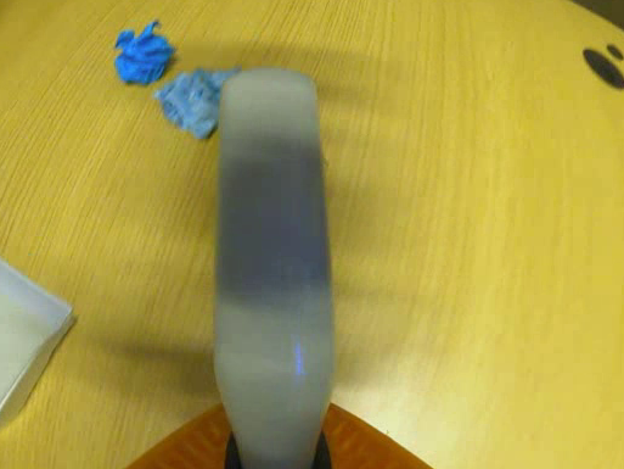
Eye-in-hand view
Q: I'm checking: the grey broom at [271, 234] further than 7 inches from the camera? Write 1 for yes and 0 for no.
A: 0
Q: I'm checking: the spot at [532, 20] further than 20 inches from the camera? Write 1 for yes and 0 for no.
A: 0
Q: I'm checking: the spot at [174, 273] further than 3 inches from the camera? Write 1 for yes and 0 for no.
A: 1
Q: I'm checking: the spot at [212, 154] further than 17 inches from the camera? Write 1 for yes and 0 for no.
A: 0
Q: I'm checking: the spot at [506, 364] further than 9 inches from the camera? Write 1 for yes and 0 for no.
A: 0
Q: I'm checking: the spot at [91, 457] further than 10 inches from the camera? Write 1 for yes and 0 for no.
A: 0
